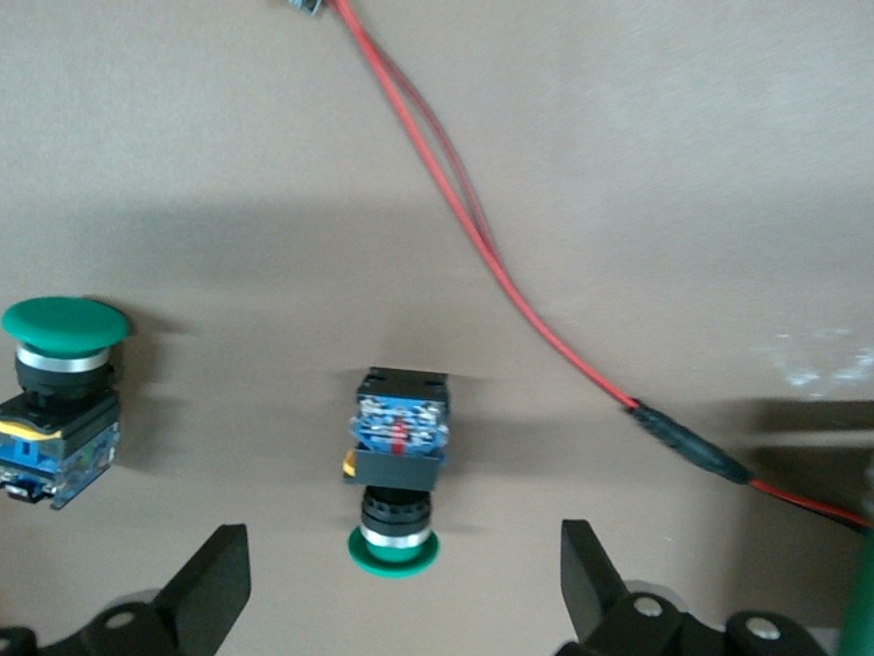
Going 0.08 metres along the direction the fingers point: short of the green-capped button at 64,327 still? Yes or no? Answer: No
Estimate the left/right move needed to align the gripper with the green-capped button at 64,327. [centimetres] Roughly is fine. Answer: 13 centimetres to the left
